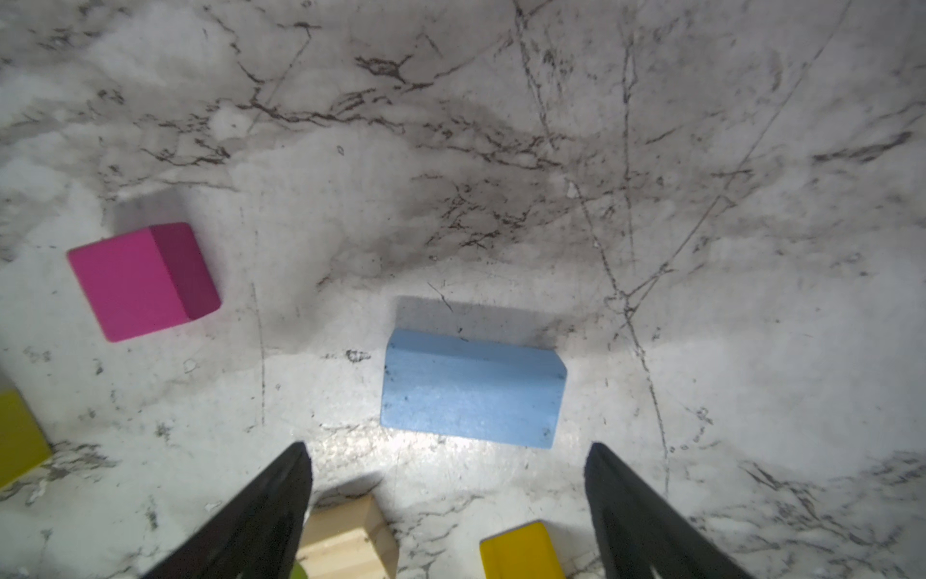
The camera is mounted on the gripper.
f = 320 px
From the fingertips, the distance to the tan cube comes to 0.064 metres.
